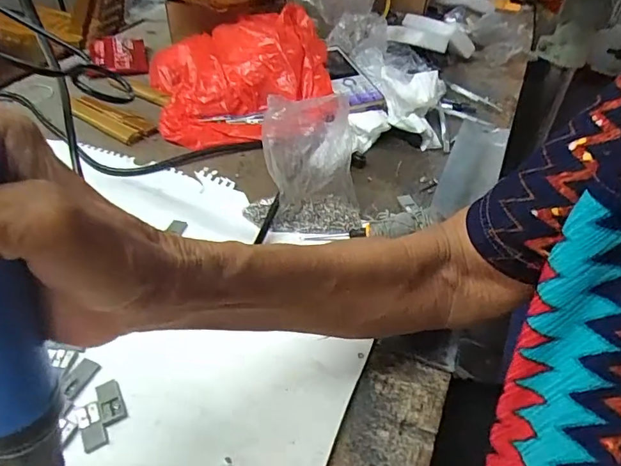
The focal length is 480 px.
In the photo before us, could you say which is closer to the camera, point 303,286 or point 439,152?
point 303,286

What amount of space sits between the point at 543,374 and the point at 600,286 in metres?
0.056

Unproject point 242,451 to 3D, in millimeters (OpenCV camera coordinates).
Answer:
(-39, 124, 275)

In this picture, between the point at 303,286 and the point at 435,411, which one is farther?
the point at 435,411

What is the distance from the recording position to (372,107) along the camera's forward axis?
54.5 cm

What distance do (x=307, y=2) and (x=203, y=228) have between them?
392 millimetres

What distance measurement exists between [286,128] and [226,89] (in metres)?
0.194

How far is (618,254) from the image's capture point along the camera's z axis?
0.687ft

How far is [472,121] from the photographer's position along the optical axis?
1.846 ft

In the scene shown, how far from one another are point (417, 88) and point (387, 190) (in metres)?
0.139

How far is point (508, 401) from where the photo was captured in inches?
10.12

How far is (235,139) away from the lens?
53.4 cm

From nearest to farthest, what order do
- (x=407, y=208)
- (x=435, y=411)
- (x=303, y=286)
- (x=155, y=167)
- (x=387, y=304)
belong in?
1. (x=303, y=286)
2. (x=387, y=304)
3. (x=435, y=411)
4. (x=407, y=208)
5. (x=155, y=167)

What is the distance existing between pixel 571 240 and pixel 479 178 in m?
0.264

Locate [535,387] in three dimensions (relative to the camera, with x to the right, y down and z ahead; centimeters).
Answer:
(11.5, 7.9, 24.8)

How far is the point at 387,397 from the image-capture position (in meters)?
0.310

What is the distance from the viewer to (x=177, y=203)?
44.7cm

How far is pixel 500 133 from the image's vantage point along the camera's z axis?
1.766 ft

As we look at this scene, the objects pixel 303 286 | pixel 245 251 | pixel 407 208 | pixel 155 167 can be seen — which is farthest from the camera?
pixel 155 167

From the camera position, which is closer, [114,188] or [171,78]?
[114,188]

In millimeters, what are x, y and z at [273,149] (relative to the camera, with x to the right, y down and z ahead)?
(-32, -71, 405)

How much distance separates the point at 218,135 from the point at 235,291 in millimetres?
367

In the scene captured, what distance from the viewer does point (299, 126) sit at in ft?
1.342
